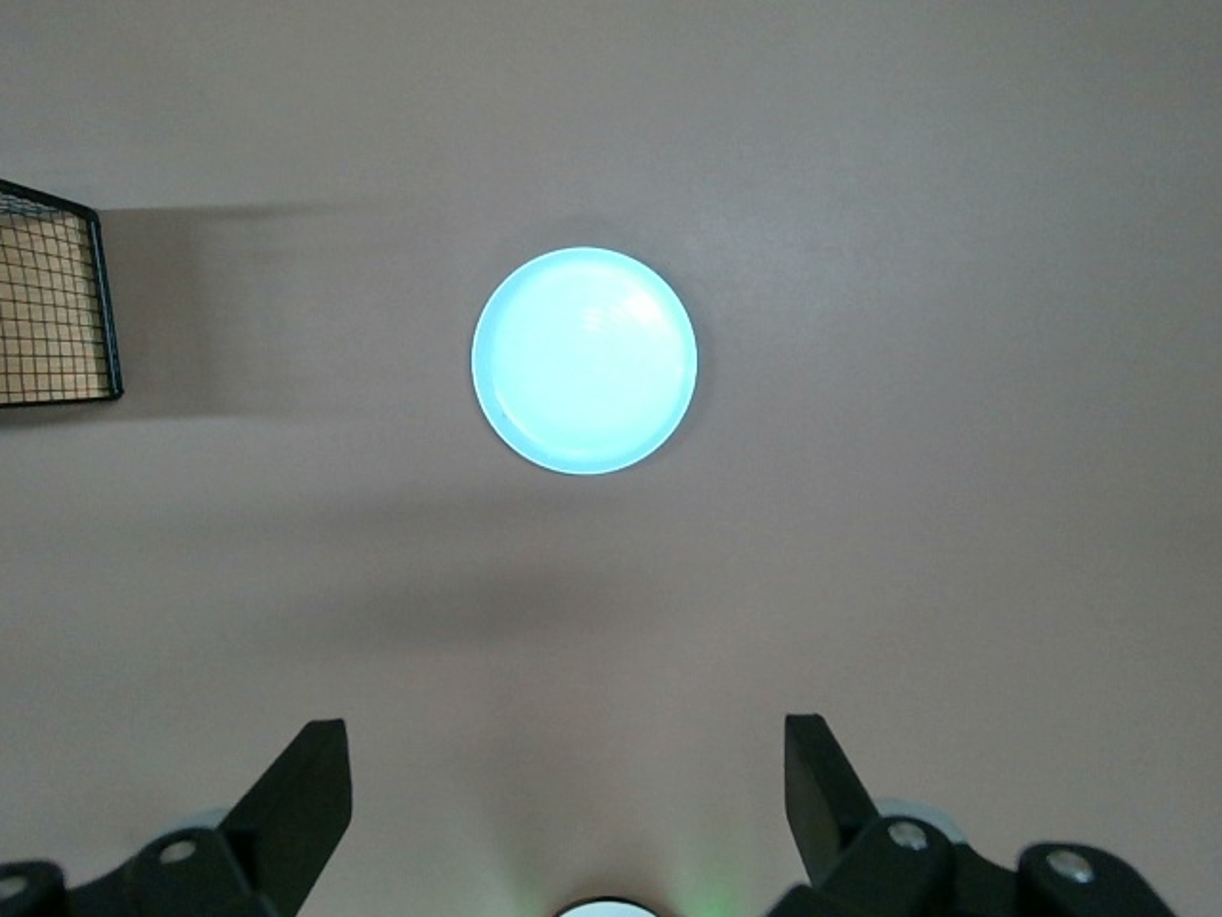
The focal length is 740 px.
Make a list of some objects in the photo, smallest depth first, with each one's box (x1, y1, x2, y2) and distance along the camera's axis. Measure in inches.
black wire mesh basket: [0, 180, 122, 407]; 23.2 in
light blue round plate: [472, 248, 697, 474]; 24.5 in

